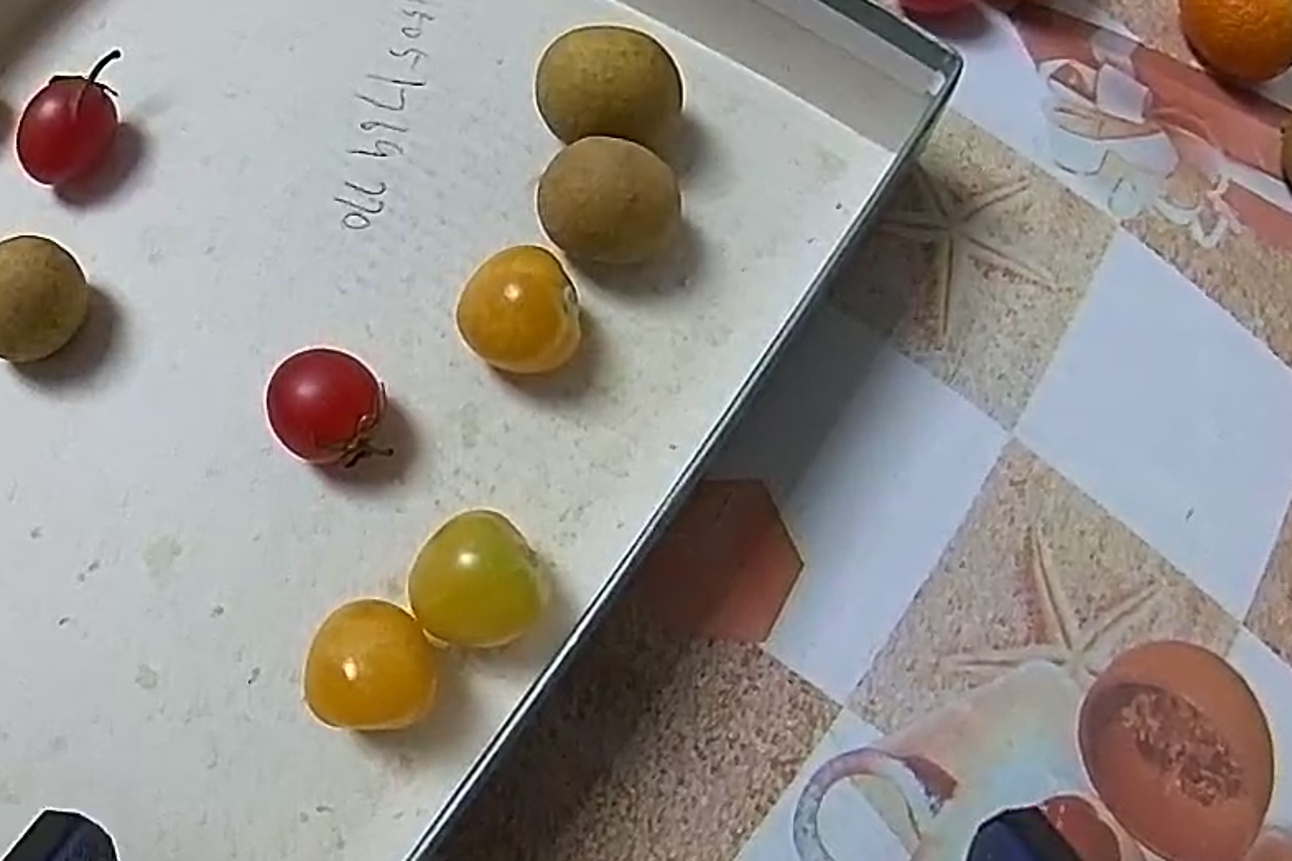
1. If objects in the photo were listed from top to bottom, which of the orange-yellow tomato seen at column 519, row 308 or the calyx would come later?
the calyx
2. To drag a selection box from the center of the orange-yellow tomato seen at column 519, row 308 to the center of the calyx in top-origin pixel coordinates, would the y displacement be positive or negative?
positive
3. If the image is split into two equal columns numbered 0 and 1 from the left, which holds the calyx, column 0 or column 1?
column 0
